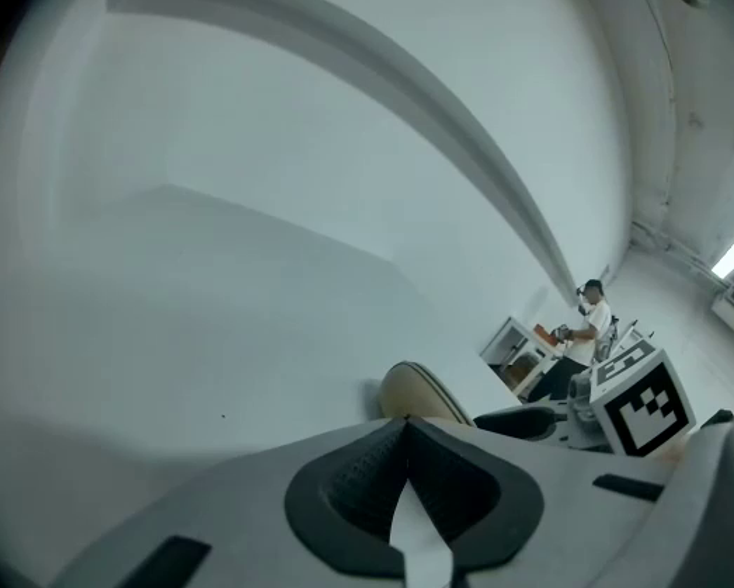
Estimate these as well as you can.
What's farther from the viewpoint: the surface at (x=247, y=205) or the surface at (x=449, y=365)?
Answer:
The surface at (x=247, y=205).
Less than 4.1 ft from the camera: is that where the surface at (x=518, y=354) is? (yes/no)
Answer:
No.
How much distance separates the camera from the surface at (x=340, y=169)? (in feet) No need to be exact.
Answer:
Approx. 3 ft.
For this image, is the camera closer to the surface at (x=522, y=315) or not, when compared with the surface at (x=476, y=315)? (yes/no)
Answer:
No.
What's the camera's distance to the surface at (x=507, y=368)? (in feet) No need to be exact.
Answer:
Approx. 9 ft.
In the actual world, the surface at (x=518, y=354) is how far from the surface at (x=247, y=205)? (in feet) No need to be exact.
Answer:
Approx. 11 ft.
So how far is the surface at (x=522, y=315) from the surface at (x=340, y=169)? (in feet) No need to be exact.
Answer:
Approx. 8 ft.
